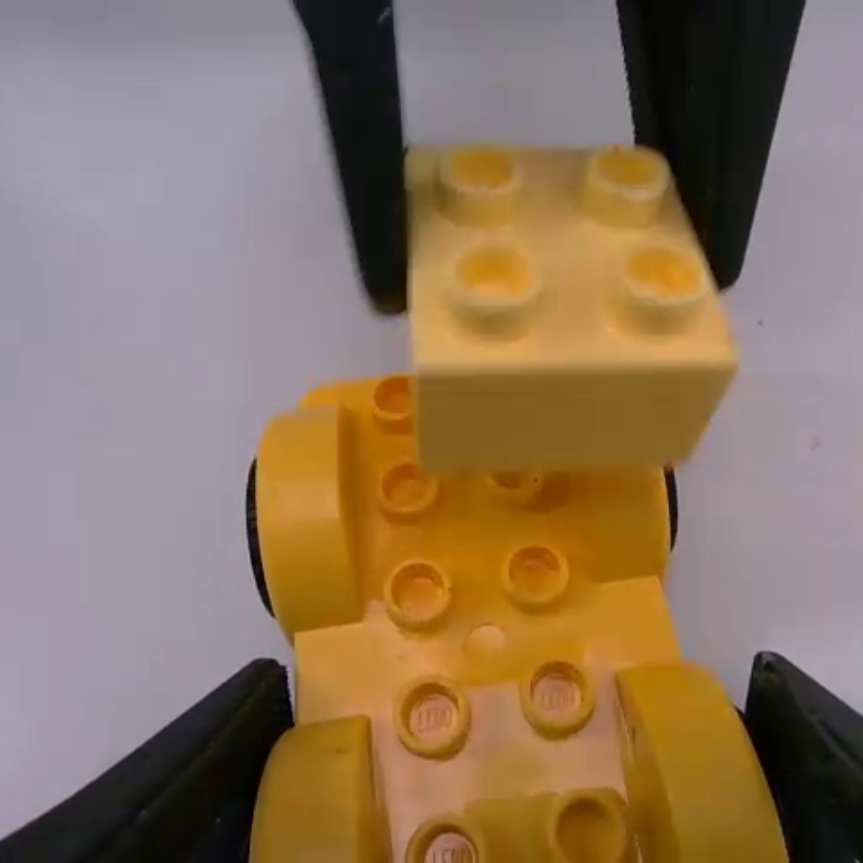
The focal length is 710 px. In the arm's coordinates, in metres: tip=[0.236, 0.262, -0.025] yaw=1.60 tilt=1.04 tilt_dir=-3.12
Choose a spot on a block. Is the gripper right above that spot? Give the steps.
Block: at (574, 346)
Where the gripper would land: (516, 698)
Offset right in the picture ~ 0.005 m
Offset up in the picture ~ 0.020 m
Picture right, in the arm's axes = (cos(yaw), sin(yaw)) = (cos(1.60), sin(1.60)) = (-0.029, 1.000)
Picture up, in the arm's axes = (-sin(yaw), cos(yaw)) = (-1.000, -0.029)
Move = offset right * picture right + offset up * picture up = 0.005 * (-0.029, 1.000) + 0.020 * (-1.000, -0.029) = (-0.020, 0.004) m
New position = tip + move = (0.236, 0.262) + (-0.020, 0.004) = (0.216, 0.266) m
Length of the move = sqrt((-0.020)**2 + 0.004**2) = 0.02040 m
Lined up (within 0.02 m)? 0.02040 >= 0.02, so no
